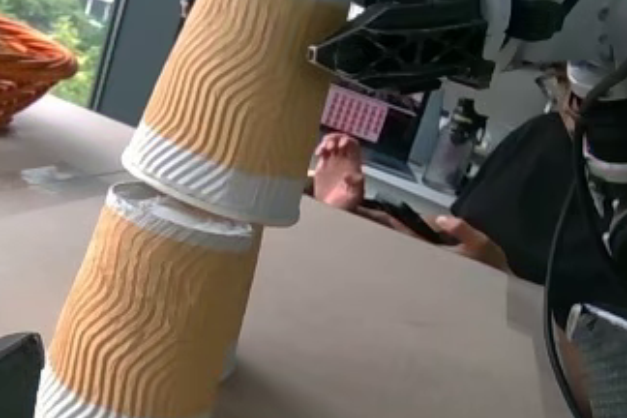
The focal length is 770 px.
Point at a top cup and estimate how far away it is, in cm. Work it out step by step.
Location: (227, 134)
Edges: (169, 60), (320, 116)
Size in the image = √((320 - 169)² + (116 - 60)²) = 161 px
Physical size ≈ 5.7 cm
Distance from the camera = focal length × physical size / size in the image = 770 × 5.7 / 161 = 27.3 cm
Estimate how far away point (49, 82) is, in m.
0.624
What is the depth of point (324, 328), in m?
0.456
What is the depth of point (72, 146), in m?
0.688
